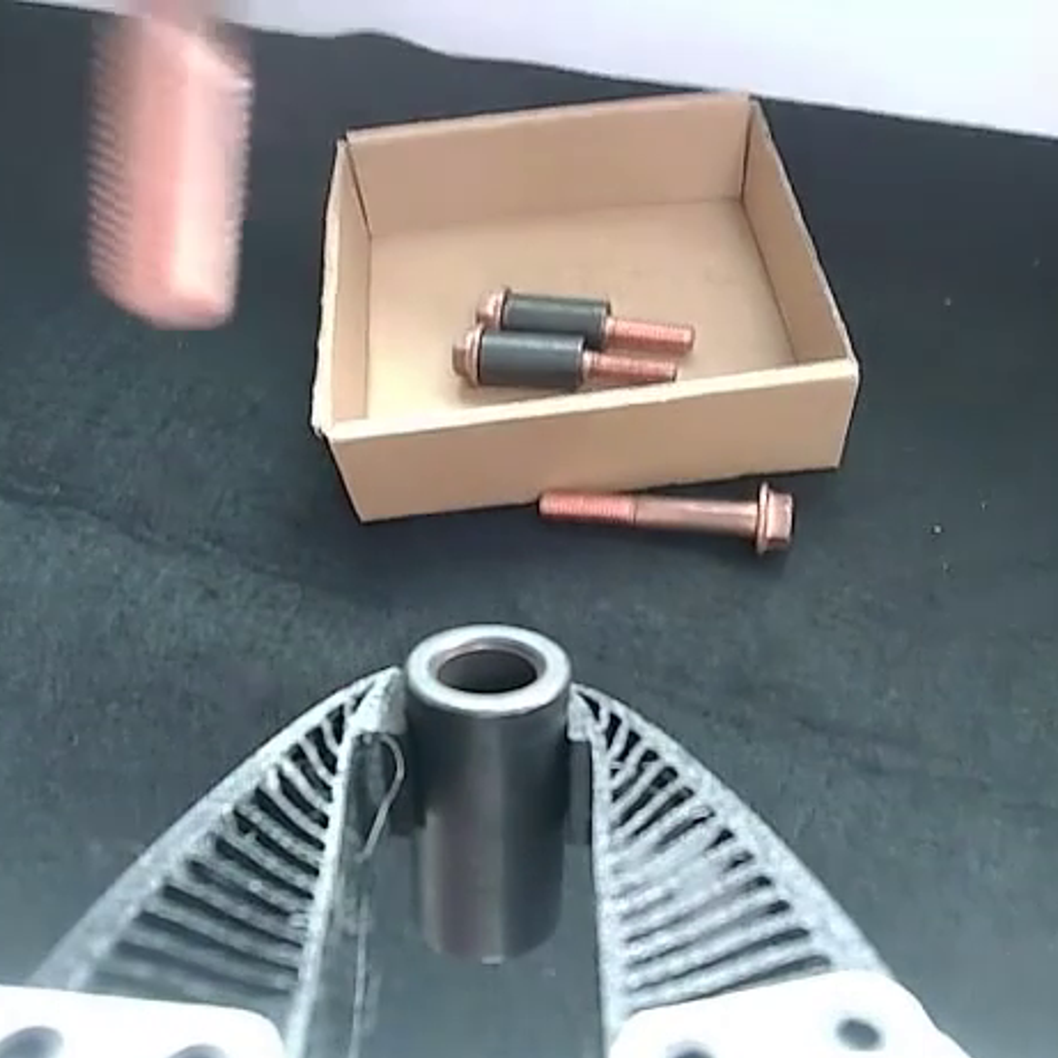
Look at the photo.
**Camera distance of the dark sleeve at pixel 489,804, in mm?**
Depth: 119 mm.

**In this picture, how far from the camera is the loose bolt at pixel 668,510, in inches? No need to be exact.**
I'd estimate 12 in.

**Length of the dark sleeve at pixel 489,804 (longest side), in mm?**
It comes to about 41 mm.

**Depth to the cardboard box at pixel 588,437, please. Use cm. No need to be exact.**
30 cm.

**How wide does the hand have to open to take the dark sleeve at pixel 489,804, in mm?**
It measures about 18 mm.

